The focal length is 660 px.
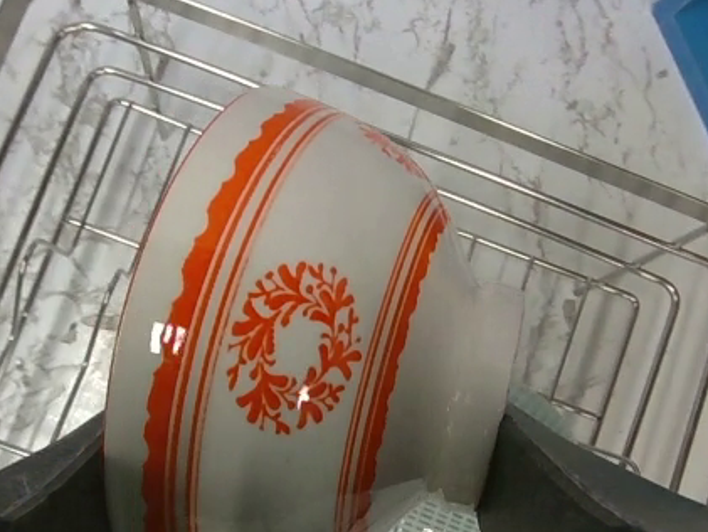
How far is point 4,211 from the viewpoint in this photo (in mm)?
329

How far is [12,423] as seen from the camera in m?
0.314

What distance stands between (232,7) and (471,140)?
146mm

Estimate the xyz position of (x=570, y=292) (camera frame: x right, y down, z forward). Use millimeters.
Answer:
(115, 14, 356)

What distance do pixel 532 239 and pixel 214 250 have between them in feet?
0.922

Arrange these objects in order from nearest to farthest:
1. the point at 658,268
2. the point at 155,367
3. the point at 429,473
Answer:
the point at 155,367 → the point at 429,473 → the point at 658,268

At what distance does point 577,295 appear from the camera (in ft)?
1.167

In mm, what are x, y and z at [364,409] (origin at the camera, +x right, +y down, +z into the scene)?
(2, 24, 107)

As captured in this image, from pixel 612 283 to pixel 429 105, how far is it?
17.2cm

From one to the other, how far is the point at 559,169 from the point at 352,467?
0.292m

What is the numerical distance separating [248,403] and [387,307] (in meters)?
0.028

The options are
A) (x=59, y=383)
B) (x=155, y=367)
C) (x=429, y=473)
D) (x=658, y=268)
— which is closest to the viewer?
(x=155, y=367)

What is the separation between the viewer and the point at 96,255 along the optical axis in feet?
1.085

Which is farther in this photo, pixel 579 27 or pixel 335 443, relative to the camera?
pixel 579 27

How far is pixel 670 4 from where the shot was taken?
1.211ft

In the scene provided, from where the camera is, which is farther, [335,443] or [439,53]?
[439,53]

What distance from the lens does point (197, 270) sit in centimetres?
10.0

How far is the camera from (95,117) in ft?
1.118

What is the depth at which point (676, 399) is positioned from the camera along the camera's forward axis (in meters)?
0.354

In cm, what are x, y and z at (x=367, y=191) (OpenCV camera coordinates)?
(0.2, -1.3, 11.6)

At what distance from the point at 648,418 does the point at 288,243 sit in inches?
12.16

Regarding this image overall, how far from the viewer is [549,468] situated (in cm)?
9.6

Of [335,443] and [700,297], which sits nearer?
[335,443]
